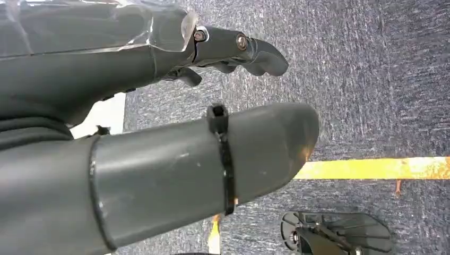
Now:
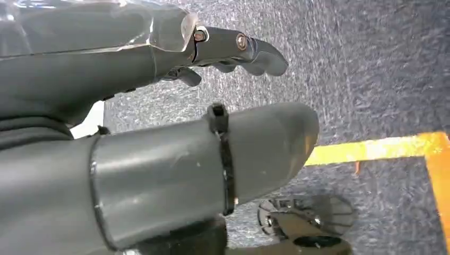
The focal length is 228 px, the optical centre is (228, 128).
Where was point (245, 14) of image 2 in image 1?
[275, 11]
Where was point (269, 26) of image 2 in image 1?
[301, 24]
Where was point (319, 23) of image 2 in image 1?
[360, 21]
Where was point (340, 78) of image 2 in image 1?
[382, 85]
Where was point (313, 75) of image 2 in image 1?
[350, 80]
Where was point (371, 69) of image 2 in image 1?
[421, 76]
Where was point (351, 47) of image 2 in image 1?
[397, 49]
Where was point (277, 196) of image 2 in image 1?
[302, 209]
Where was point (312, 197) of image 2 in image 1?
[343, 214]
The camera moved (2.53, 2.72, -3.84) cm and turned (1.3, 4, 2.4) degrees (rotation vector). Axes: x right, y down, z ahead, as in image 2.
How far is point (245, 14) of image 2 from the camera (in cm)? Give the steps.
In image 1: (275, 11)
Lens distortion: small
Without the rotation = (275, 11) rotated by (-1.3, -4, -2.4) degrees = (253, 17)
Shift in x = 253 - 245 = 8 px, too small to triangulate
Depth by eye ~ 76.7 cm
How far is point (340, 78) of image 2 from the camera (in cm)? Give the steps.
In image 1: (382, 85)
Lens distortion: small
Without the rotation = (382, 85) rotated by (-1.3, -4, -2.4) degrees = (358, 86)
Shift in x = 358 - 340 = 18 px
Pixels from centre = 358 - 228 = 130 px
Depth = (focal length * move right - pixels from centre * move ahead) / shift = (228 * 2.53 - 130 * (-3.84)) / 18 = (576.84 - (-499.2)) / 18 = 1076.04 / 18 = 59.8 cm
